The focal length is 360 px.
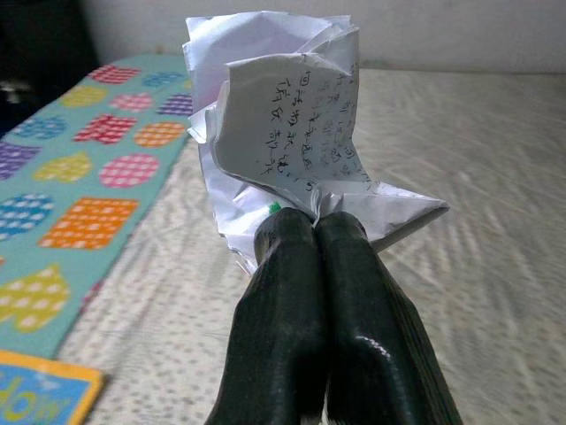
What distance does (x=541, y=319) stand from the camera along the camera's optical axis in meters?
0.488

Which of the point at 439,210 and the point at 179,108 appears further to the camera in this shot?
the point at 179,108

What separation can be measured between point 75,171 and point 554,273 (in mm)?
919

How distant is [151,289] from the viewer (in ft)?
1.764

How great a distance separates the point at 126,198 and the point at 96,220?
0.073 m

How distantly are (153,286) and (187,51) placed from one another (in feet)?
1.572

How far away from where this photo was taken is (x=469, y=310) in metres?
0.498

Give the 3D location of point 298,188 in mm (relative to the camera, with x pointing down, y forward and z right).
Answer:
(-8, 126, 6)

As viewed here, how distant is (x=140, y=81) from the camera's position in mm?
1123

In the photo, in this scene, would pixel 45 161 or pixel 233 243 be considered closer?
pixel 233 243

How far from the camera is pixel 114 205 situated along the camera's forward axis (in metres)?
0.693

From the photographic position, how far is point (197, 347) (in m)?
0.465

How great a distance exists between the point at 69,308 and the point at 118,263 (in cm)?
9.4

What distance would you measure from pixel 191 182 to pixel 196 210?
0.303ft

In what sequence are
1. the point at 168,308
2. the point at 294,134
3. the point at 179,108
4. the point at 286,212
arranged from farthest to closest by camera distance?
the point at 179,108 → the point at 168,308 → the point at 294,134 → the point at 286,212

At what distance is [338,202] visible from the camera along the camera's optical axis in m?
0.123

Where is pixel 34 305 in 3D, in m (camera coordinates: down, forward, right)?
(0.136, 0.521, -0.359)

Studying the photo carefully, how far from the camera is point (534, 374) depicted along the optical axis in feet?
1.411

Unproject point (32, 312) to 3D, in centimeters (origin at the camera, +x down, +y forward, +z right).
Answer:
(14.5, 51.2, -35.5)

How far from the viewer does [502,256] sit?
22.67 inches

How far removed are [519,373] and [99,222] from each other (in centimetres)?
68.2

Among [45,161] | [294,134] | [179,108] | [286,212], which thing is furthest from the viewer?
[179,108]

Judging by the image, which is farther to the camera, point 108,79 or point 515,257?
point 108,79
